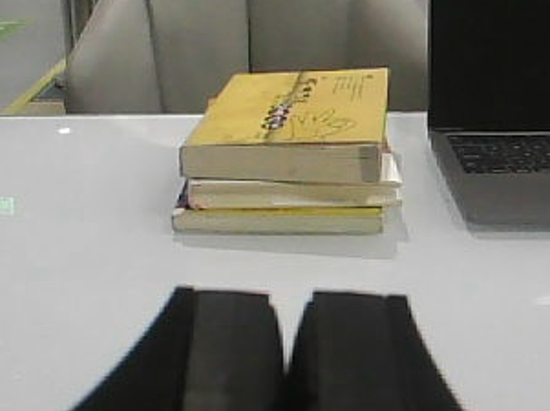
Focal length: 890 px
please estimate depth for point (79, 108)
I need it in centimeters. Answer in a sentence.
From the lens, point (79, 108) is about 105.8 centimeters away.

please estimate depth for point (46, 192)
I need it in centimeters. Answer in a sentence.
From the lens, point (46, 192) is about 72.9 centimeters away.

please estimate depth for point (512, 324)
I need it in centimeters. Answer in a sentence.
From the lens, point (512, 324) is about 52.5 centimeters away.

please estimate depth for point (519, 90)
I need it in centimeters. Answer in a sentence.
From the lens, point (519, 90) is about 81.7 centimeters away.

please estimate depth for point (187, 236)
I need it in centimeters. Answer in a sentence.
From the lens, point (187, 236) is about 64.6 centimeters away.

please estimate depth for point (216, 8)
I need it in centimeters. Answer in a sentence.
From the lens, point (216, 8) is about 116.6 centimeters away.

